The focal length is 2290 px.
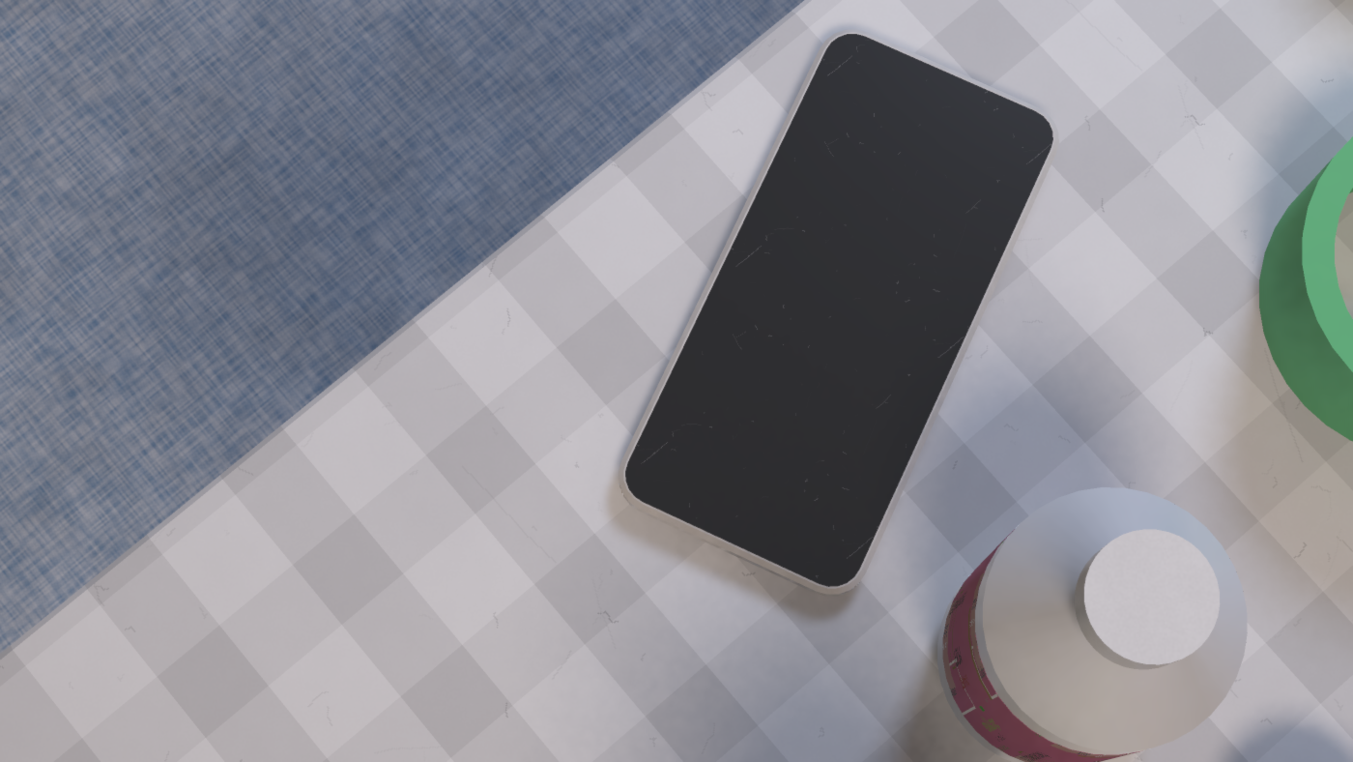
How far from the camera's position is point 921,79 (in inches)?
26.60

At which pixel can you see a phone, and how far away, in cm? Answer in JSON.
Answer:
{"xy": [839, 312], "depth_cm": 66.1}

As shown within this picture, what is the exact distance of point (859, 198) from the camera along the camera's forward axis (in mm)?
668

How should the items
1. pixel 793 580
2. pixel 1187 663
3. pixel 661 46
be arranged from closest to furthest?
pixel 1187 663 → pixel 793 580 → pixel 661 46

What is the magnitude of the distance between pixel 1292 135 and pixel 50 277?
3.408 feet

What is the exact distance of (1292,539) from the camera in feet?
2.15

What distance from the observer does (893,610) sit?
651 millimetres

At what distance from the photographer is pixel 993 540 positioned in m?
0.66

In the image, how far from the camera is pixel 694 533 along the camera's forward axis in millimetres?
649

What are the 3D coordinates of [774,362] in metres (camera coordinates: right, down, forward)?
(0.028, -0.005, 0.658)

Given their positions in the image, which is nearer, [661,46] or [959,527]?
[959,527]

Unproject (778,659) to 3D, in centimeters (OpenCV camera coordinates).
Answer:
(2.9, 7.9, 64.9)

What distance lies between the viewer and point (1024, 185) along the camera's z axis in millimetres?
669

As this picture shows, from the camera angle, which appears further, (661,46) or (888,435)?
(661,46)

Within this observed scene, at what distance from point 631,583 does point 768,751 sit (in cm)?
6.1

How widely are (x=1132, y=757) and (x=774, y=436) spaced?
13.5cm

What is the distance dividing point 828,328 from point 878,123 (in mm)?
64

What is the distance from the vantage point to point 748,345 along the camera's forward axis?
659 mm
